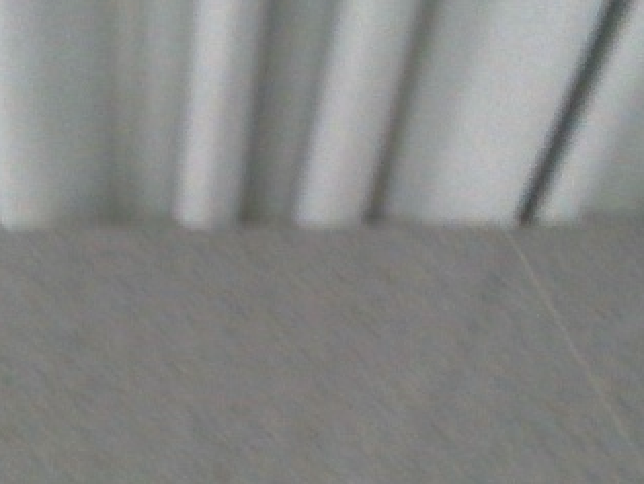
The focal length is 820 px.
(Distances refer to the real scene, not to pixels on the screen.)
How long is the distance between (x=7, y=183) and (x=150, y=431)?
7.43 inches

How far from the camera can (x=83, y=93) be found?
0.469 meters

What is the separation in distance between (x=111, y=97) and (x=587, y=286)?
330 millimetres

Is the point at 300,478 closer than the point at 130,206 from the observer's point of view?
Yes

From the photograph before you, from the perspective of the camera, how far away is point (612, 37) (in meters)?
0.521

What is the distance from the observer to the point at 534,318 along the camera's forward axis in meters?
0.522

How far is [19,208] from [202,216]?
11.5 centimetres

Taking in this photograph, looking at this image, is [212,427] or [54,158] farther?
[54,158]

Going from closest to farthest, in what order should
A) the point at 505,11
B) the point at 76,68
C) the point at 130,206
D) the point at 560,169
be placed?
the point at 76,68
the point at 505,11
the point at 130,206
the point at 560,169

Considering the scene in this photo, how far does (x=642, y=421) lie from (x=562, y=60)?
0.704 ft

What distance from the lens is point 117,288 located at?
475mm

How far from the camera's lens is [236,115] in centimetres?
49.0

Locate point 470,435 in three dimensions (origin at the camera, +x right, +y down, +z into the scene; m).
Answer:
(0.076, 0.101, 0.433)

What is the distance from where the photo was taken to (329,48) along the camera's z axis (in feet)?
1.595

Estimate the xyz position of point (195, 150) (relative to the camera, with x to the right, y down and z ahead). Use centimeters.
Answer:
(-7.7, -5.6, 49.7)

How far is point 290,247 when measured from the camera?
537mm

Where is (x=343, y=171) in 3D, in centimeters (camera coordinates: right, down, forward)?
(1.3, -4.5, 52.9)

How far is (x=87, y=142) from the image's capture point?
0.490 meters

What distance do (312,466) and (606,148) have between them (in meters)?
0.313

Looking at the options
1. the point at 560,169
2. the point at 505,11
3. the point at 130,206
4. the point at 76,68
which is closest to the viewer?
the point at 76,68

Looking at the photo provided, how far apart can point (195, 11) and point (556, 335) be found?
28.7 cm

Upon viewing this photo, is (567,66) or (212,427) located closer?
(212,427)

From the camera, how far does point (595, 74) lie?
0.536 metres
